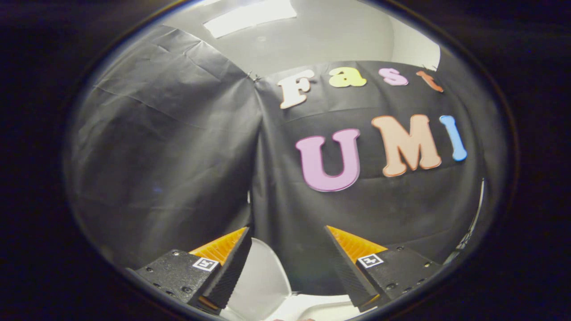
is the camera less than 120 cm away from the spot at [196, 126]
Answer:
Yes
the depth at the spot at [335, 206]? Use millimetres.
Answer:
~547 mm
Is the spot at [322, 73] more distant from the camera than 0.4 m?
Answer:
Yes
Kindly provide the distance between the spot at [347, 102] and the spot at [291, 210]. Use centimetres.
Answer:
~71.8 cm
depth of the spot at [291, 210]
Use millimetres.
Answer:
~606 mm
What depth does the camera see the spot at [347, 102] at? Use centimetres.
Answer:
~69.7 cm
